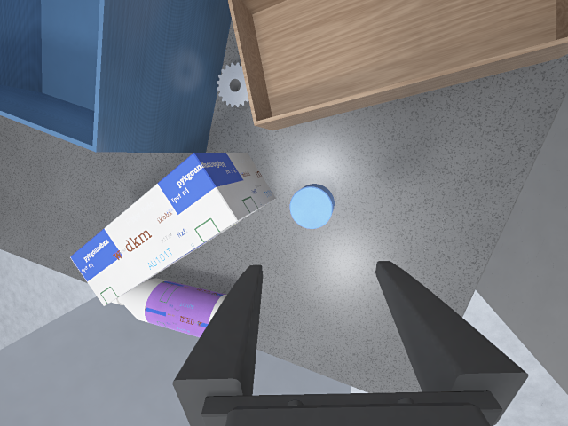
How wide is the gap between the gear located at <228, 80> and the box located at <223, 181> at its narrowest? Approx. 4.1 cm
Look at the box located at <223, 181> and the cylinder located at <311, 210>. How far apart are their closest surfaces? Approx. 2.1 cm
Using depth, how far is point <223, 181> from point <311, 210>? Approx. 8.4 cm
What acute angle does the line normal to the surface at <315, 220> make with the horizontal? Approx. 90°
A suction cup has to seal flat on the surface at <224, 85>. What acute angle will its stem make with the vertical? Approx. 1°
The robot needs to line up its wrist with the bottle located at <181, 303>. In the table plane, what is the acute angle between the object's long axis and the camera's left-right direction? Approx. 4°
